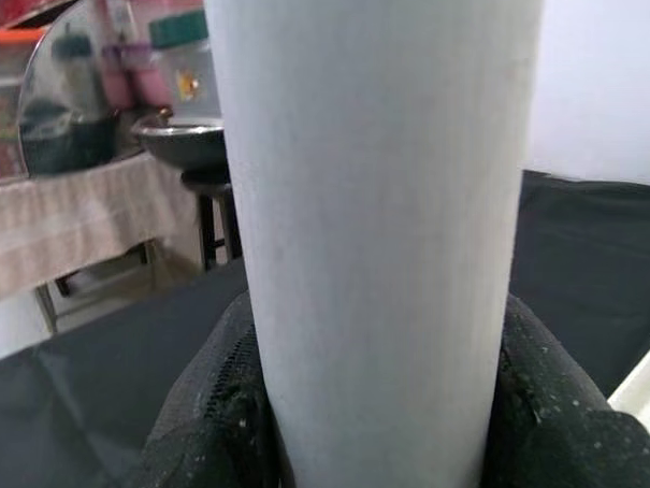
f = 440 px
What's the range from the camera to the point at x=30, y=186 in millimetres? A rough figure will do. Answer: 720 mm or so.
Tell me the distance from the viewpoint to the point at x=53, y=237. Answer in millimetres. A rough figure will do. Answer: Around 756 mm.
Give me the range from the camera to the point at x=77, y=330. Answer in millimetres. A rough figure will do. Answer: It's about 387 mm away.
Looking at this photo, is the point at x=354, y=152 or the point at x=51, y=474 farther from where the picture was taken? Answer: The point at x=51, y=474 lies farther out.
